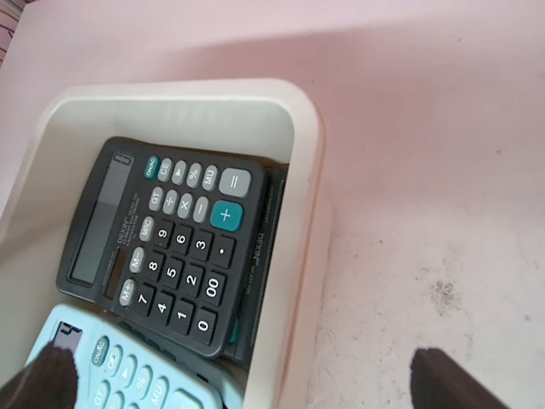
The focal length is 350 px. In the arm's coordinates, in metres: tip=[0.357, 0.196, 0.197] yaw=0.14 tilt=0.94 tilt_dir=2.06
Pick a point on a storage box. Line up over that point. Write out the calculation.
Storage box: at (179, 92)
Going straight down, the gripper lands at: (361, 345)
Gap right in the picture: about -0.068 m
Gap up in the picture: about 0.131 m
Picture right, in the arm's axes = (cos(yaw), sin(yaw)) = (cos(0.14), sin(0.14)) = (0.990, 0.140)
Picture up, in the arm's axes = (-sin(yaw), cos(yaw)) = (-0.140, 0.990)
Move = gap right * picture right + gap up * picture up = -0.068 * (0.990, 0.140) + 0.131 * (-0.140, 0.990) = (-0.086, 0.120) m
Target = tip + move = (0.357, 0.196) + (-0.086, 0.120) = (0.271, 0.316) m
Distance to move = sqrt((-0.086)^2 + 0.120^2) = 0.148 m
Lined up to begin with (within 0.02 m)? 0.148 >= 0.02, so no
